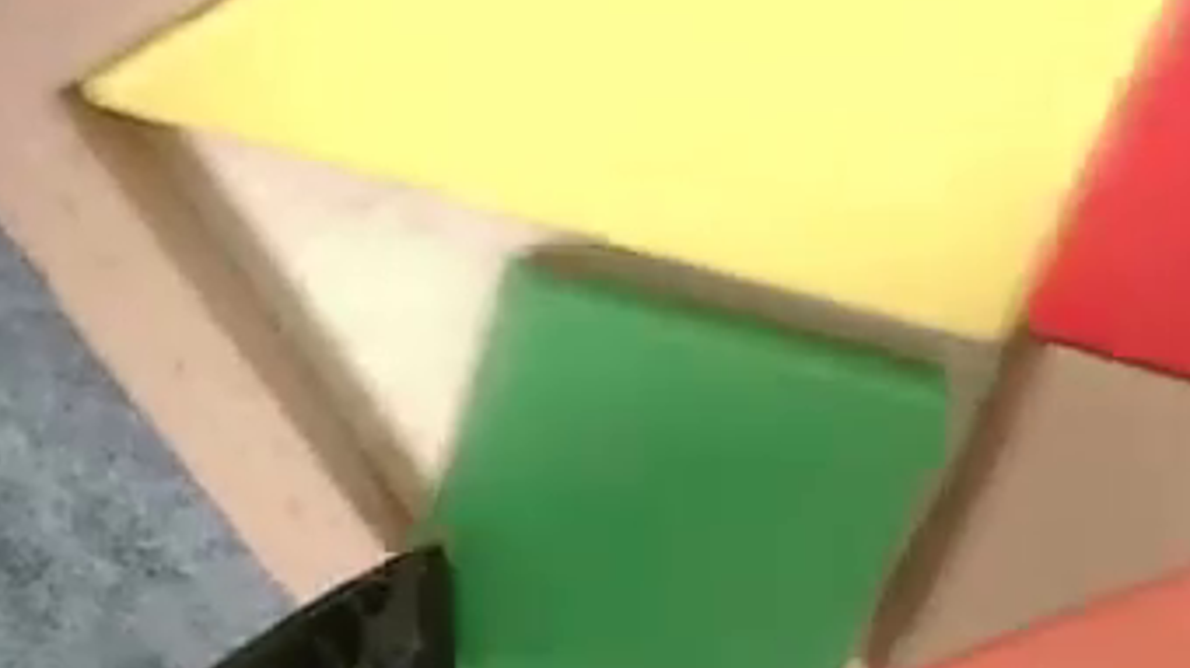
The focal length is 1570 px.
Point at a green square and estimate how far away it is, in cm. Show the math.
Position in the image: (680, 494)
Opposite edges: (449, 470), (879, 585)
Apparent size = √((879 - 449)² + (585 - 470)²) = 445 px
Real size ≈ 3.5 cm
Distance from the camera = focal length × real size / apparent size = 1570 × 3.5 / 445 = 12.3 cm
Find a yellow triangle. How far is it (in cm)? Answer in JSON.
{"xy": [789, 15], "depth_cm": 10.7}
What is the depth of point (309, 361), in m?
0.13
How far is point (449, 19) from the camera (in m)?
0.11
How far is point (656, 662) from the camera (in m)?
0.13
